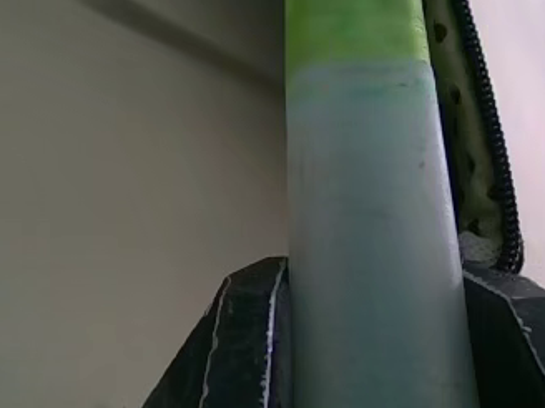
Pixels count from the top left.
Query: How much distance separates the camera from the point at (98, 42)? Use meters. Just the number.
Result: 0.187
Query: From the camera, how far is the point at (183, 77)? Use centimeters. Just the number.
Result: 20.0
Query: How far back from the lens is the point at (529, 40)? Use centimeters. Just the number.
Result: 34.4
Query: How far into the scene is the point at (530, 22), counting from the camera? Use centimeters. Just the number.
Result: 35.4
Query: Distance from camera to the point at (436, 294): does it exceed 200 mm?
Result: Nope
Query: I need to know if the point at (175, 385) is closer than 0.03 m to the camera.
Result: Nope
